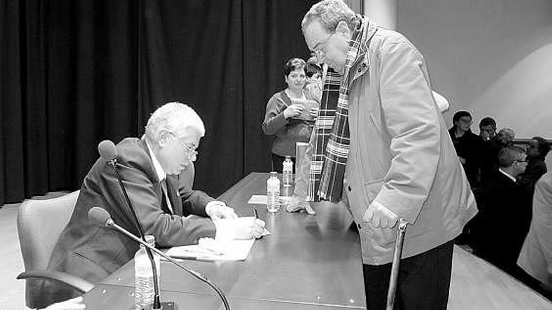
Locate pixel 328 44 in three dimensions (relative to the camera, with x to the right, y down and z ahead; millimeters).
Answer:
(161, -342, 1797)

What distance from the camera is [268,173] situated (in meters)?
3.74

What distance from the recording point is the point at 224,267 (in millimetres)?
1700

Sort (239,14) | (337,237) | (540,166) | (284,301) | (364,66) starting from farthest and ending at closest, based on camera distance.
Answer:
(239,14)
(540,166)
(337,237)
(364,66)
(284,301)

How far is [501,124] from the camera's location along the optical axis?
4.64m

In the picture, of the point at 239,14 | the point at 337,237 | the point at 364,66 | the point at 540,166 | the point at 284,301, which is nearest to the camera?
the point at 284,301

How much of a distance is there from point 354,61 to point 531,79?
337cm

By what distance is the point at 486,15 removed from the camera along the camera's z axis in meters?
4.98

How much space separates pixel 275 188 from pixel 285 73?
161 cm

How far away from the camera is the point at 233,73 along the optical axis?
20.2 feet

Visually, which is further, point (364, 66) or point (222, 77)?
point (222, 77)

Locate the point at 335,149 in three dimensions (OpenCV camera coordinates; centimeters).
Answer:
(19, -2, 186)

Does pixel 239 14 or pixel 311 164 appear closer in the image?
pixel 311 164

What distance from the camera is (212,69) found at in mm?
6242

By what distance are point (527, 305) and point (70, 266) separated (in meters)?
2.76

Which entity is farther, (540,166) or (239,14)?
(239,14)

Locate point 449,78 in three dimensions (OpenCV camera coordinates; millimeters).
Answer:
(1537, -678, 5176)

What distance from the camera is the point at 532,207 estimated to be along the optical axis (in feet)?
12.3

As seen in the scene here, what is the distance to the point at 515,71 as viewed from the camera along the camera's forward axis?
186 inches

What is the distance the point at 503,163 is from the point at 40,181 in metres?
4.76

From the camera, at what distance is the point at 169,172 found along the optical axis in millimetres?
2158

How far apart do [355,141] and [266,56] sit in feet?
14.7

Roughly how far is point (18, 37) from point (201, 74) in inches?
73.9
